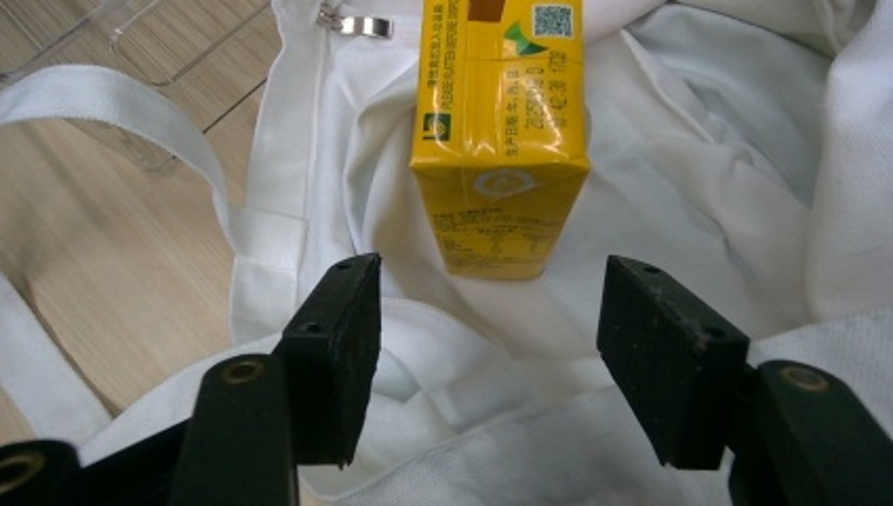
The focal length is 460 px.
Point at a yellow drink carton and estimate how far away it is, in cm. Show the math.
Location: (502, 135)
Endpoints: (413, 140), (586, 140)
Size in the image = 586 - 413 = 173 px
Real size ≈ 3.8 cm
Depth = focal length * real size / size in the image = 460 * 3.8 / 173 = 10.1 cm
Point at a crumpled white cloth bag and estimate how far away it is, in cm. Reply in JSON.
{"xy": [717, 159], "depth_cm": 18.9}
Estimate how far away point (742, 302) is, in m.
0.183
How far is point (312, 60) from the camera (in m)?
0.213
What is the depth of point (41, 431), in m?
0.192
